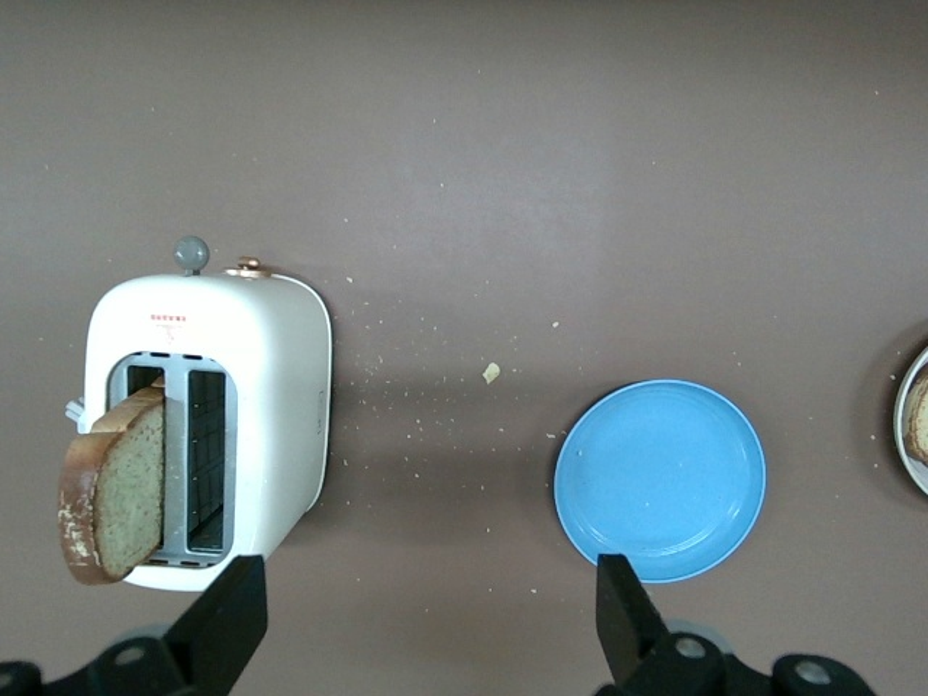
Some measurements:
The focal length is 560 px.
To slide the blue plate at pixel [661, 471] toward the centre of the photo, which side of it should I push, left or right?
right

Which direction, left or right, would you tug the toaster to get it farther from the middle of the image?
left

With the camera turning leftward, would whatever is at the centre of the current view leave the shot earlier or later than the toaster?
earlier

